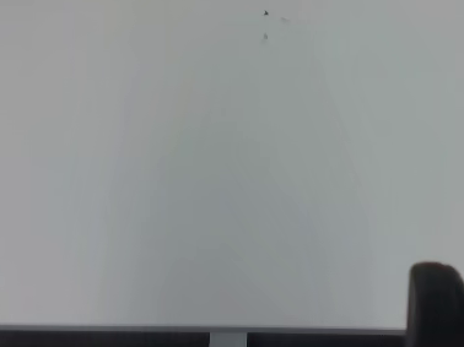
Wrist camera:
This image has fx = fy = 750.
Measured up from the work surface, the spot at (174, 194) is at 0.000 meters.
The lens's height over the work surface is 0.469 meters.
